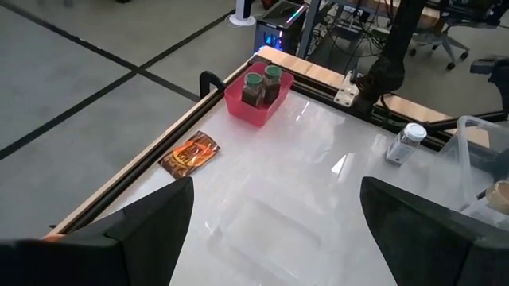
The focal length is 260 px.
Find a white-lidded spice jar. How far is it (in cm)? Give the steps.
Location: (409, 138)
Opposite edges: (390, 161), (420, 125)
Apparent size = √((420 − 390)² + (161 − 125)²) = 47 px
Physical size ≈ 11.2 cm
Depth = focal length × physical size / apparent size = 260 × 11.2 / 47 = 62.0 cm
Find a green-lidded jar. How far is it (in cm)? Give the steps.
Location: (253, 79)
Opposite edges: (251, 105), (256, 73)
Apparent size = √((256 − 251)² + (105 − 73)²) = 32 px
Physical size ≈ 8.2 cm
Depth = focal length × physical size / apparent size = 260 × 8.2 / 32 = 66.6 cm
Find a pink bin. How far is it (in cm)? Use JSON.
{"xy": [255, 115], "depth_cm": 65.8}
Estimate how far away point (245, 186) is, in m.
0.57
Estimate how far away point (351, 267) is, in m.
0.48
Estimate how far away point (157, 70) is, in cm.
219.8
